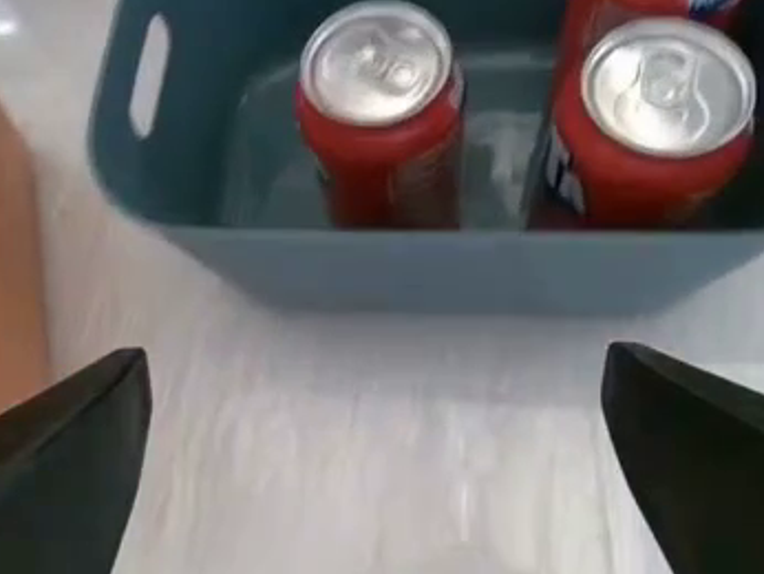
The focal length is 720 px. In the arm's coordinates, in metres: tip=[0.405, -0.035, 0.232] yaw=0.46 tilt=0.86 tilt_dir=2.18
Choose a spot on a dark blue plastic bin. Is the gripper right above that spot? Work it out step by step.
Dark blue plastic bin: at (213, 179)
Where the gripper would land: (429, 561)
Offset right in the image ≈ -0.100 m
Offset up in the image ≈ 0.184 m
Image right, in the arm's axes = (cos(yaw), sin(yaw)) = (cos(0.46), sin(0.46)) = (0.896, 0.444)
Image up, in the arm's axes = (-sin(yaw), cos(yaw)) = (-0.444, 0.896)
Move = offset right × image right + offset up × image up = -0.100 × (0.896, 0.444) + 0.184 × (-0.444, 0.896) = (-0.171, 0.120) m
New position = tip + move = (0.405, -0.035) + (-0.171, 0.120) = (0.234, 0.085) m
Length of the move = √((-0.171)² + 0.120²) = 0.209 m
Lined up (within 0.02 m)? 0.209 ≥ 0.02, so no
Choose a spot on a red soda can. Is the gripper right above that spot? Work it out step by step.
Red soda can: at (378, 71)
Where the gripper would land: (429, 561)
Offset right in the image ≈ -0.005 m
Offset up in the image ≈ 0.151 m
Image right, in the arm's axes = (cos(yaw), sin(yaw)) = (cos(0.46), sin(0.46)) = (0.896, 0.444)
Image up, in the arm's axes = (-sin(yaw), cos(yaw)) = (-0.444, 0.896)
Move = offset right × image right + offset up × image up = -0.005 × (0.896, 0.444) + 0.151 × (-0.444, 0.896) = (-0.072, 0.133) m
New position = tip + move = (0.405, -0.035) + (-0.072, 0.133) = (0.333, 0.098) m
Length of the move = √((-0.072)² + 0.133²) = 0.151 m
Lined up (within 0.02 m)? 0.151 ≥ 0.02, so no
